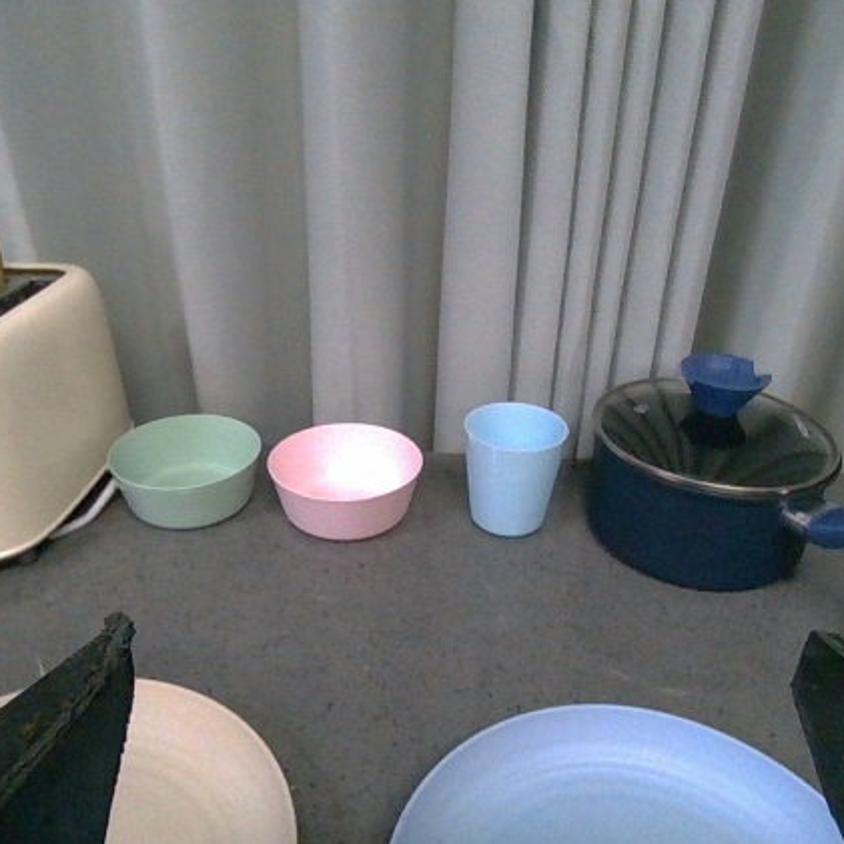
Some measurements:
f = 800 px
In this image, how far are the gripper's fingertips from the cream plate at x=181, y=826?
33.3 centimeters
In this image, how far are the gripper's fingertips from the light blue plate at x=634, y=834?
33.7 centimeters
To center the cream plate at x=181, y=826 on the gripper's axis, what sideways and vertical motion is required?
11.0 centimeters to the left, 26.6 centimeters down
